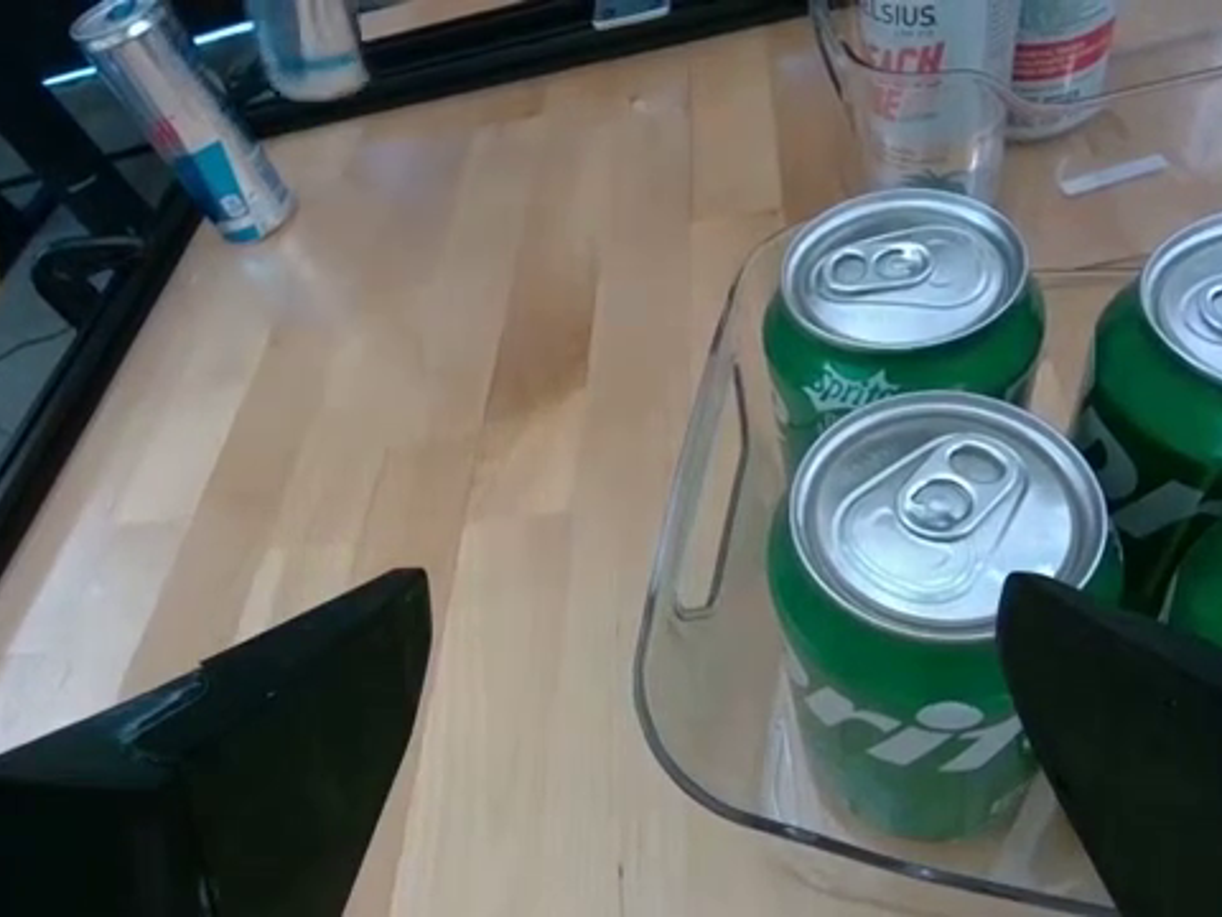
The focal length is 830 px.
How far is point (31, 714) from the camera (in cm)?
33.0
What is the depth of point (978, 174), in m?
0.336
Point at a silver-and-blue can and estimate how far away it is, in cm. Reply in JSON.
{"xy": [133, 39], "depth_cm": 43.3}
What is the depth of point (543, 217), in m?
0.455
